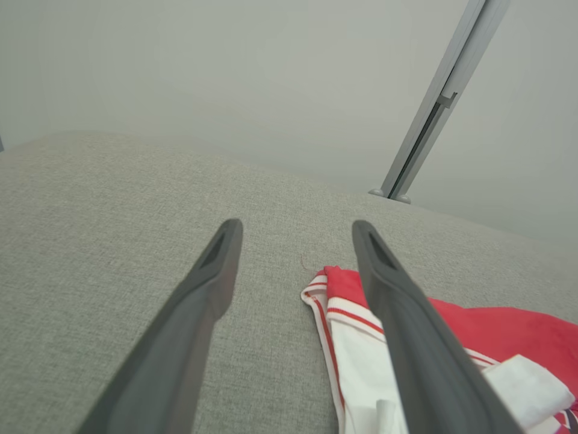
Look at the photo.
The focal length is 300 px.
> Depth-wise, the spot at column 573, row 268 or the spot at column 361, row 141: which comes first?
Closer: the spot at column 573, row 268
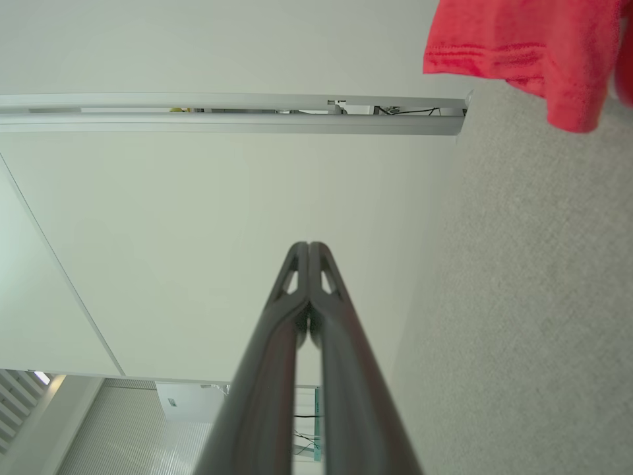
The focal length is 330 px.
> Depth-wise, the spot at column 378, row 320 or the spot at column 165, row 375: which comes first?
Closer: the spot at column 378, row 320
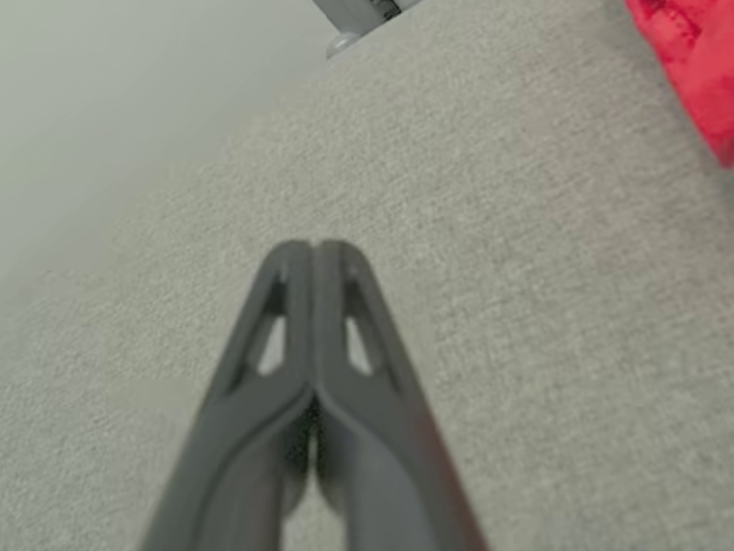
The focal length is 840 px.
> Depth-wise, the spot at column 563, row 238 or the spot at column 403, row 426: which comes first?
Closer: the spot at column 403, row 426
